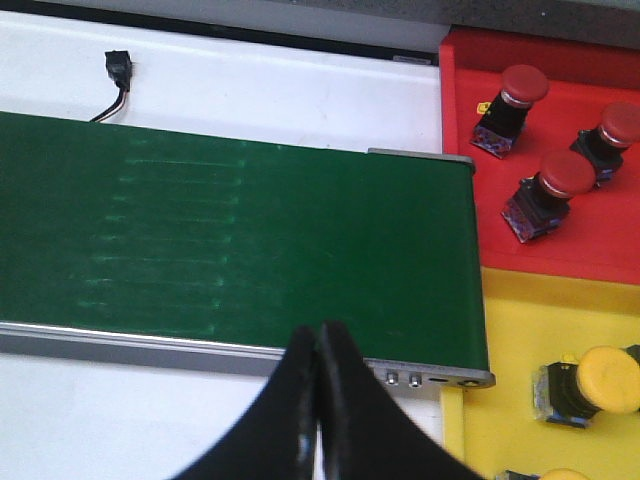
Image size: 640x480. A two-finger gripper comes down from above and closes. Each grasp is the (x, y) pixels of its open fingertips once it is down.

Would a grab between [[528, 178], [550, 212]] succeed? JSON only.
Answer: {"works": false, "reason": "too_narrow"}

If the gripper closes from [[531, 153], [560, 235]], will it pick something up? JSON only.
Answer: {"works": true}

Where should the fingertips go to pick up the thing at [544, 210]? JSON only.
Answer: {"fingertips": [[515, 170], [583, 217]]}

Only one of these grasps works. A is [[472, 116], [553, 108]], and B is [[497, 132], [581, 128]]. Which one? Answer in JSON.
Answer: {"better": "A", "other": "slips"}

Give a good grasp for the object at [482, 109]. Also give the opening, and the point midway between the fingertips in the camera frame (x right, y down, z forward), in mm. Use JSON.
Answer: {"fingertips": [[478, 93], [543, 123]], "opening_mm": 58, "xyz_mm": [161, -100, 412]}

